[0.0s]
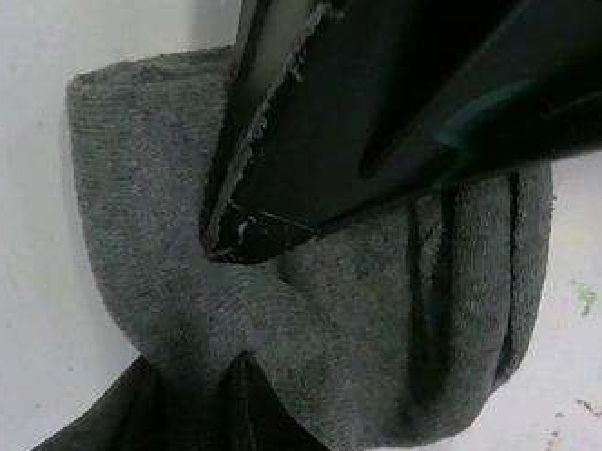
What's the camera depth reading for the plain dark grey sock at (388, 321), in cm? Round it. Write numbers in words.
Sixteen centimetres
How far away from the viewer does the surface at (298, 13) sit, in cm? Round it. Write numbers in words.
Nine centimetres
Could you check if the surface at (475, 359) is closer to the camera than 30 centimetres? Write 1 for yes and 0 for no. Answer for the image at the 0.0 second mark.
1
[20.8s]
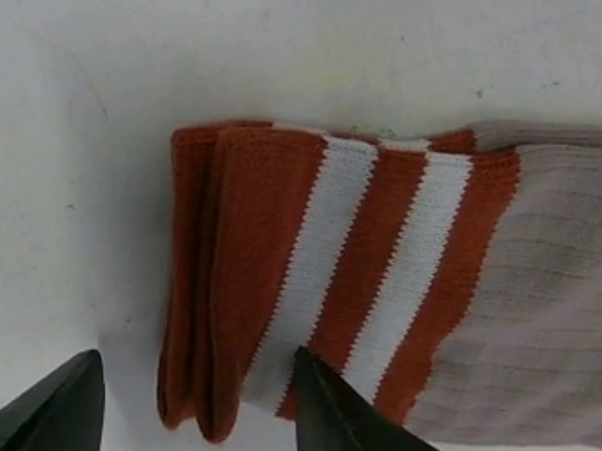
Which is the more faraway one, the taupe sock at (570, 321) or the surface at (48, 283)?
The taupe sock at (570, 321)
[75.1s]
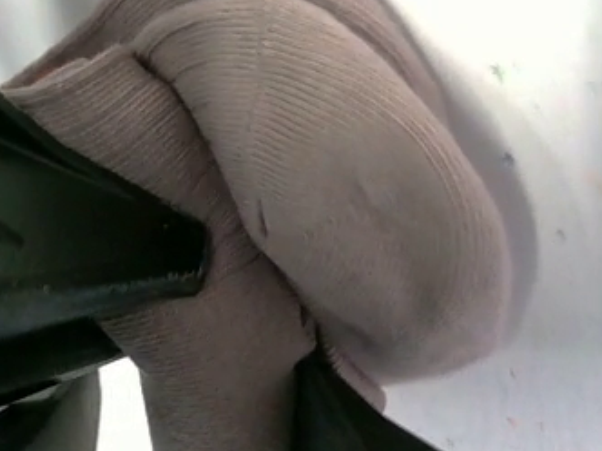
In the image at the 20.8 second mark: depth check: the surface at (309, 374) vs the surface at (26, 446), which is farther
The surface at (309, 374)
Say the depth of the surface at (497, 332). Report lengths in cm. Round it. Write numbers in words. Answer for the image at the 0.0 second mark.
Fifteen centimetres
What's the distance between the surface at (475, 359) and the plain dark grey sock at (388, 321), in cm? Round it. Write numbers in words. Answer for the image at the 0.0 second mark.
Two centimetres
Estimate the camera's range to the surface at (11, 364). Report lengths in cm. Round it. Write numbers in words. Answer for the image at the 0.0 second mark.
Sixteen centimetres
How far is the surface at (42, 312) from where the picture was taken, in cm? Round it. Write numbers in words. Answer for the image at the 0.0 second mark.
Sixteen centimetres
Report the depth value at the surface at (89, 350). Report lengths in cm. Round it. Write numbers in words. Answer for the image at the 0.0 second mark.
Sixteen centimetres
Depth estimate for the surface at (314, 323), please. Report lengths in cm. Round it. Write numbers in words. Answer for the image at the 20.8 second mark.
Fifteen centimetres
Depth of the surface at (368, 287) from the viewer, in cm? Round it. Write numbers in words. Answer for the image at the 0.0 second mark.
Sixteen centimetres
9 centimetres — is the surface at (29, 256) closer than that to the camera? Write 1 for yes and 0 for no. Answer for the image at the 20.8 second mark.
0
